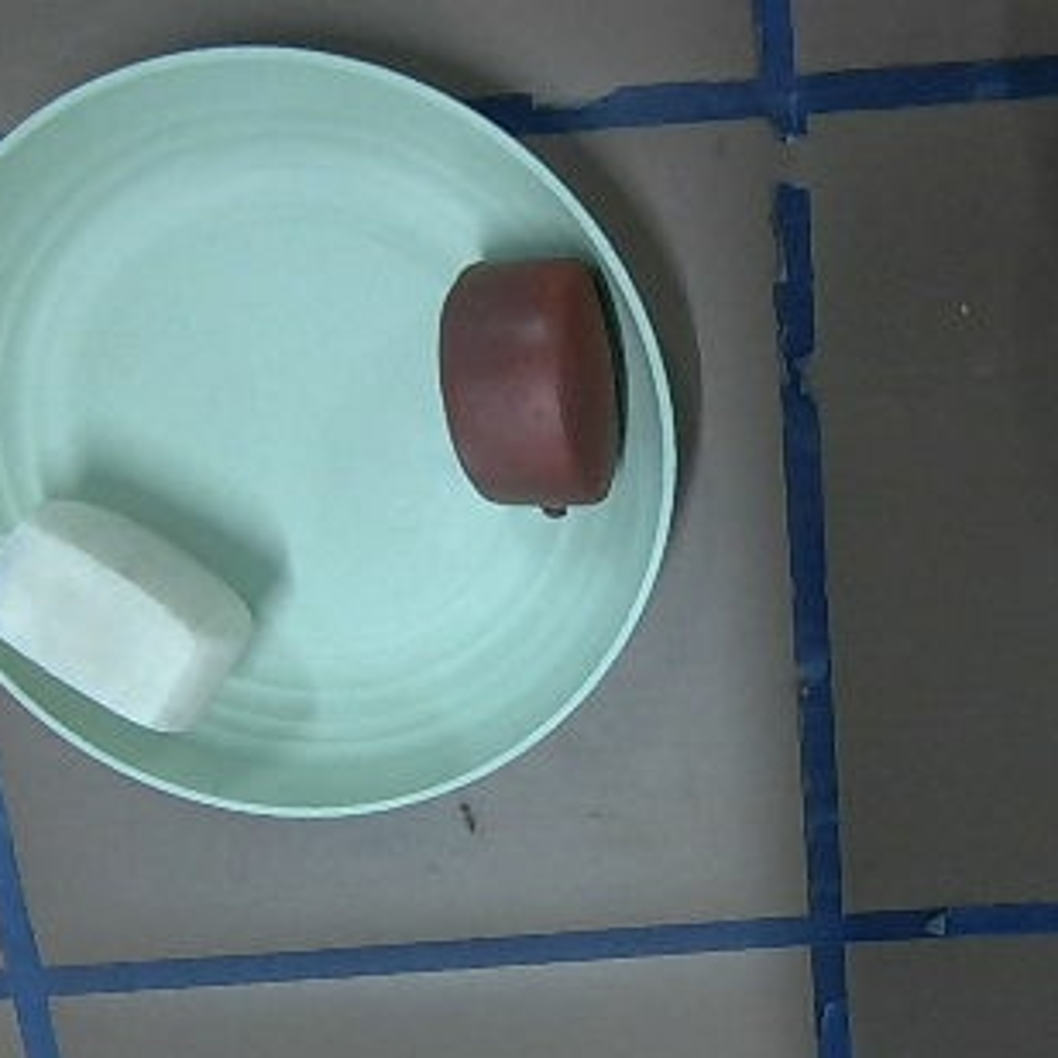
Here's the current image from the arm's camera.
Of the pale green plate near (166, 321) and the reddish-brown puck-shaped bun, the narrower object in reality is the reddish-brown puck-shaped bun.
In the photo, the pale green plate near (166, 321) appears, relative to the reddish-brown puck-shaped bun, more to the left.
